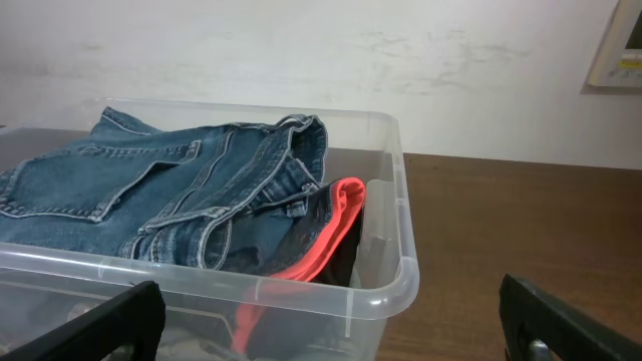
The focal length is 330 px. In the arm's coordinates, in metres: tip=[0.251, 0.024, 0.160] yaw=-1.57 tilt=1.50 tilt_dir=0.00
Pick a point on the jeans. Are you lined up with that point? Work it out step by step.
Jeans: at (186, 197)
Where the gripper would land, going straight down: below the image
Gap right in the image ≈ -0.104 m
Gap up in the image ≈ 0.151 m
Image right, in the arm's axes = (cos(yaw), sin(yaw)) = (cos(-1.57), sin(-1.57)) = (0.001, -1.000)
Image up, in the arm's axes = (-sin(yaw), cos(yaw)) = (1.000, 0.001)
Move = gap right × image right + gap up × image up = -0.104 × (0.001, -1.000) + 0.151 × (1.000, 0.001) = (0.151, 0.104) m
Target = tip + move = (0.251, 0.024) + (0.151, 0.104) = (0.402, 0.128) m
Length of the move = √(0.151² + 0.104²) = 0.183 m
Lined up (within 0.02 m)? 0.183 ≥ 0.02, so no
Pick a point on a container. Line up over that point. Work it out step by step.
Container: at (56, 282)
Where the gripper would land, going straight down: below the image
Gap right in the image ≈ -0.135 m
Gap up in the image ≈ 0.054 m
Image right, in the arm's axes = (cos(yaw), sin(yaw)) = (cos(-1.57), sin(-1.57)) = (0.001, -1.000)
Image up, in the arm's axes = (-sin(yaw), cos(yaw)) = (1.000, 0.001)
Move = gap right × image right + gap up × image up = -0.135 × (0.001, -1.000) + 0.054 × (1.000, 0.001) = (0.054, 0.135) m
Target = tip + move = (0.251, 0.024) + (0.054, 0.135) = (0.305, 0.159) m
Length of the move = √(0.054² + 0.135²) = 0.145 m
Already lined up (within 0.02 m)? 0.145 ≥ 0.02, so no
